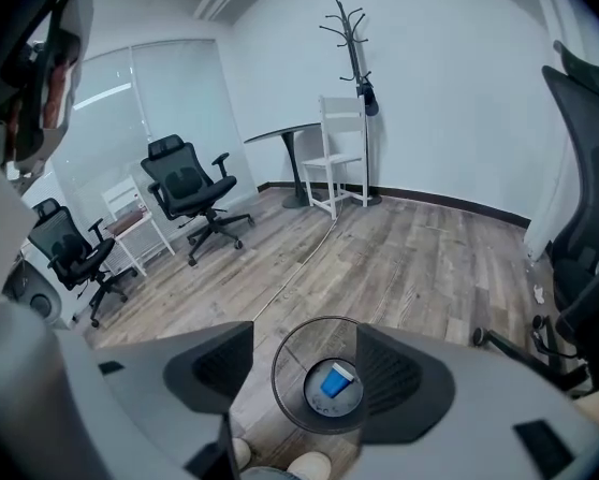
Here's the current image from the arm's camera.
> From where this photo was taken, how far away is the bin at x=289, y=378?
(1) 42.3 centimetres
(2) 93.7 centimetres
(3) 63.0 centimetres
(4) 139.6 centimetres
(1) 42.3 centimetres
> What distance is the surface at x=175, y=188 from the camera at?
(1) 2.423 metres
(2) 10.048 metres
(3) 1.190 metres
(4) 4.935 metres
(3) 1.190 metres
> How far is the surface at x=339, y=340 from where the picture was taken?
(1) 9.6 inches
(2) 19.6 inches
(2) 19.6 inches
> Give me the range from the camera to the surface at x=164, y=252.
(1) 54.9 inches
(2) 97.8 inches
(1) 54.9 inches
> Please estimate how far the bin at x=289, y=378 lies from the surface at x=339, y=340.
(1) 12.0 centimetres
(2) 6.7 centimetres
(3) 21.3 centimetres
(3) 21.3 centimetres
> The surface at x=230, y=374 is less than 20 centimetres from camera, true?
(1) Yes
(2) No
(1) Yes
